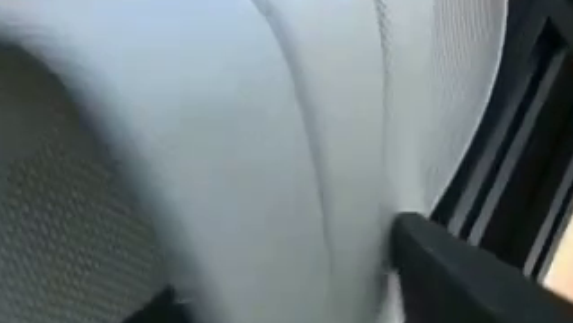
Question: What distance separates the spot at pixel <182, 94> from the camera? Roughly is fine.
Answer: 73 mm

Question: What is the distance between the camera and the spot at pixel <266, 101>? Roughly is fine.
Answer: 82 mm

Question: For my depth test, please say which of the spot at pixel <363, 26> and the spot at pixel <200, 92> is the farther object.
Answer: the spot at pixel <363, 26>

Question: In this image, is the spot at pixel <209, 198> over 200 mm away from the camera?
Answer: no

Question: Give the depth of the spot at pixel <406, 18> relative to the camera. Roughly is fine.
Answer: 107 mm

